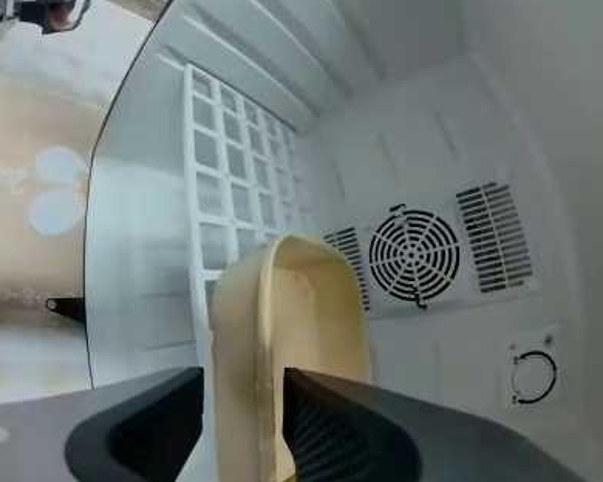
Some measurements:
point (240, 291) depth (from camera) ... 10.8 cm
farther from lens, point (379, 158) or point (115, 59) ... Point (115, 59)
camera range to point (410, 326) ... 21.3 cm
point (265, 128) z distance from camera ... 22.6 cm
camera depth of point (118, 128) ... 19.0 cm
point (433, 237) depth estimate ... 21.1 cm
